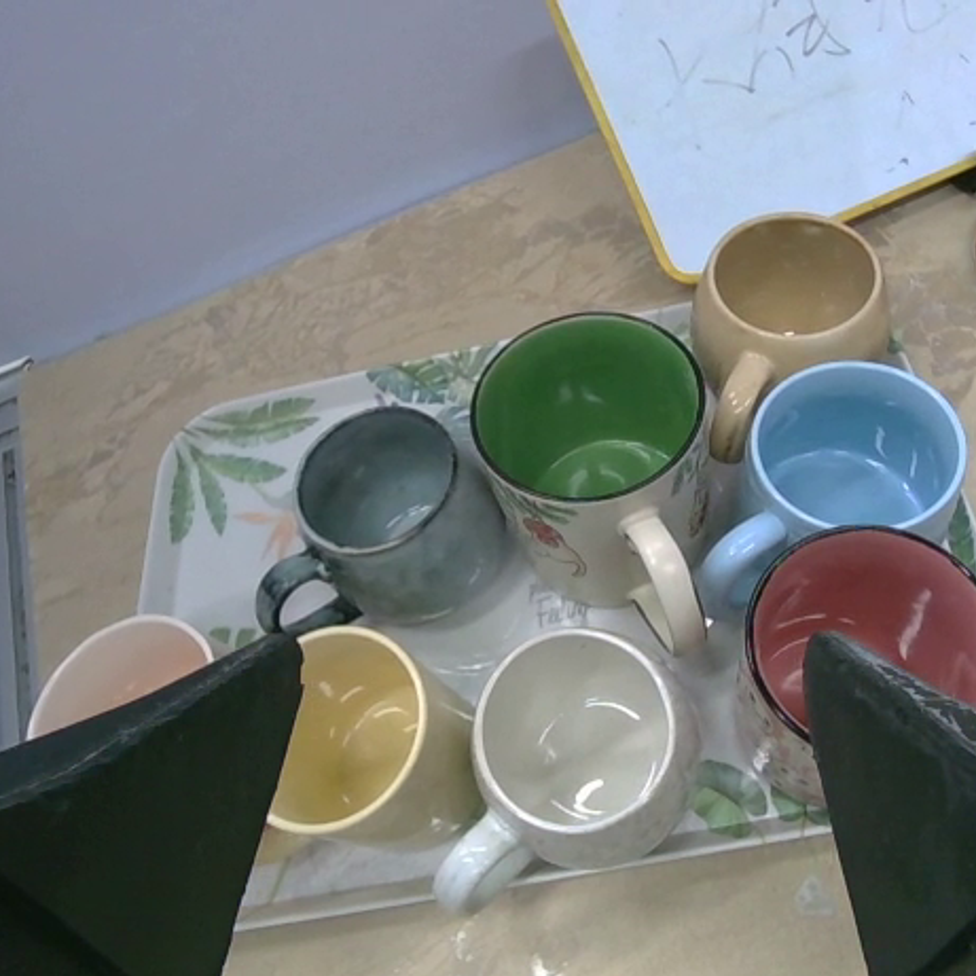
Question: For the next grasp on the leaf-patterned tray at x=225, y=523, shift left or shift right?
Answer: left

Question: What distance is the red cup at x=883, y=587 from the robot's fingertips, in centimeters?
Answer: roughly 20.8 centimeters

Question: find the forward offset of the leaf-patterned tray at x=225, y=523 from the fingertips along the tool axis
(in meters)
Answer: roughly 0.247 meters

